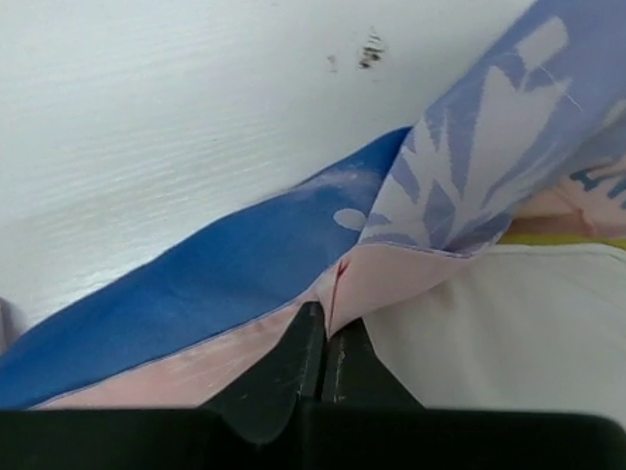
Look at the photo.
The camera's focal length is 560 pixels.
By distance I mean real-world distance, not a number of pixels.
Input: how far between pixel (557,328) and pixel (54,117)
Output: approximately 20.2 centimetres
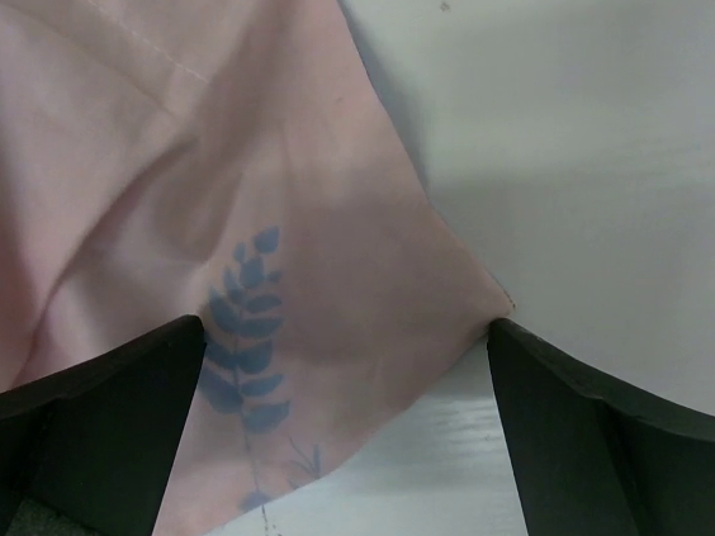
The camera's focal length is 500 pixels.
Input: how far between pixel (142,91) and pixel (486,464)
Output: approximately 14.4 centimetres
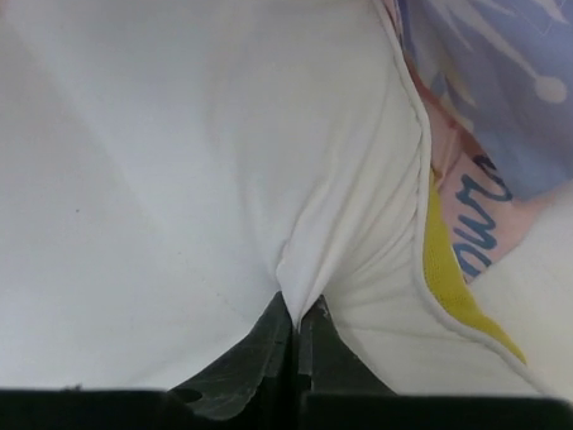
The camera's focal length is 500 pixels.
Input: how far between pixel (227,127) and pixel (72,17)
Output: approximately 9.8 centimetres
